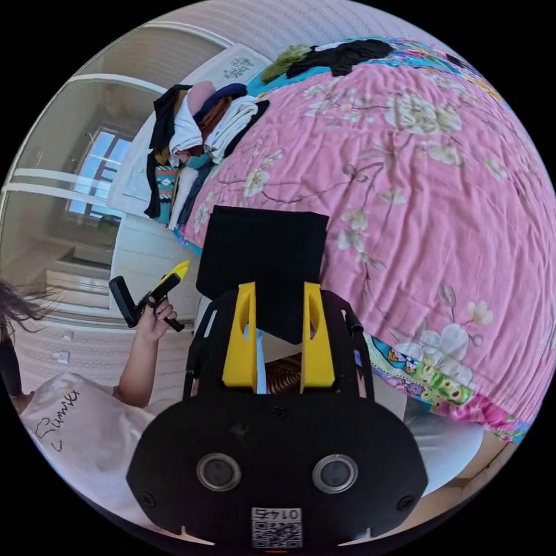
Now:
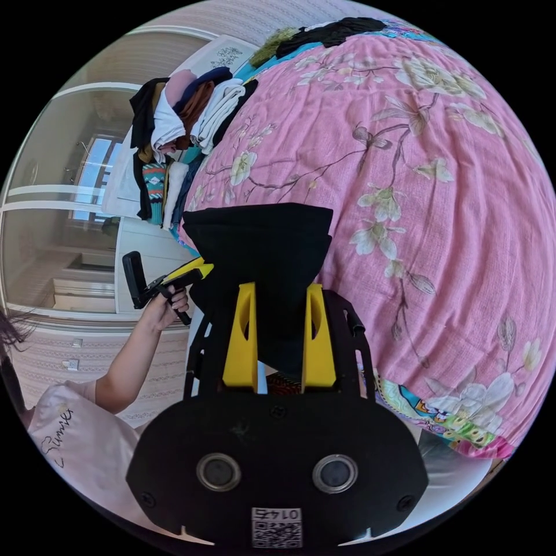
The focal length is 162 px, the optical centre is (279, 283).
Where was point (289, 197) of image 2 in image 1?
[295, 209]
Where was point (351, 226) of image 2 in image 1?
[336, 231]
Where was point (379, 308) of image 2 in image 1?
[352, 282]
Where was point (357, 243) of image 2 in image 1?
[339, 242]
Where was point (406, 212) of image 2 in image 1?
[370, 224]
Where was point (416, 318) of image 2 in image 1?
[376, 286]
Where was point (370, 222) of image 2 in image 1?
[348, 229]
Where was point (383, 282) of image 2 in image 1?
[355, 265]
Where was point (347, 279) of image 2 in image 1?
[333, 263]
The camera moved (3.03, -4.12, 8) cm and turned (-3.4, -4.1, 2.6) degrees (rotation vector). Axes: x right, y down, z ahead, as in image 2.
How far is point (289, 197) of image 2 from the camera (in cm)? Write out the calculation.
Same point in image 1: (295, 209)
Lens distortion: too large to triangulate
Estimated depth ≈ 19.6 cm
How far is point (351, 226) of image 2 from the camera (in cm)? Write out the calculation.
Same point in image 1: (336, 231)
Lens distortion: too large to triangulate
Estimated depth ≈ 14.3 cm
